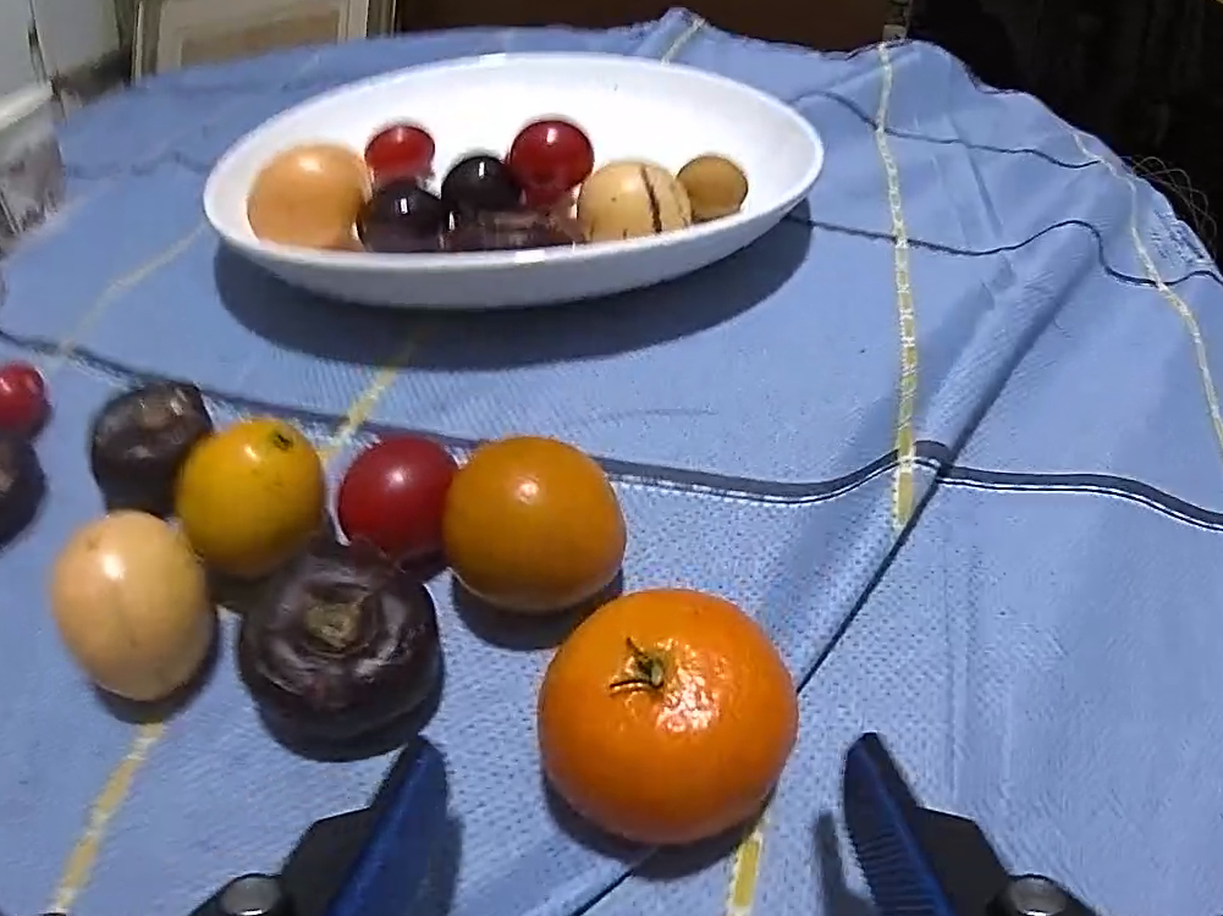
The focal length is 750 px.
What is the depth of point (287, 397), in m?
0.212
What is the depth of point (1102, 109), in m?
2.042
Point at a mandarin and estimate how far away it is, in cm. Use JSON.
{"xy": [668, 711], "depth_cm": 11.4}
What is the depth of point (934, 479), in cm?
19.8
